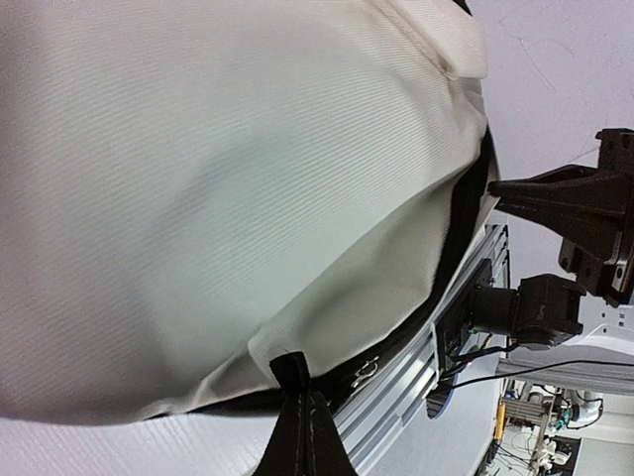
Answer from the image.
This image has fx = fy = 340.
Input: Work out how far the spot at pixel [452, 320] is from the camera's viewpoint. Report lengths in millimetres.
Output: 370 millimetres
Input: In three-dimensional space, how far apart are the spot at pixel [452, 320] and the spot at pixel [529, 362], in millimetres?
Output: 363 millimetres
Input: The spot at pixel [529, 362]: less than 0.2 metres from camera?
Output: no
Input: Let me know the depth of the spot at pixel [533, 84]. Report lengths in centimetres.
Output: 40.0 centimetres
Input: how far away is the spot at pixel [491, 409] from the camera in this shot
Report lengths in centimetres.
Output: 60.5 centimetres
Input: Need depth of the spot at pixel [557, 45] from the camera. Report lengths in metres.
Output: 0.351 metres
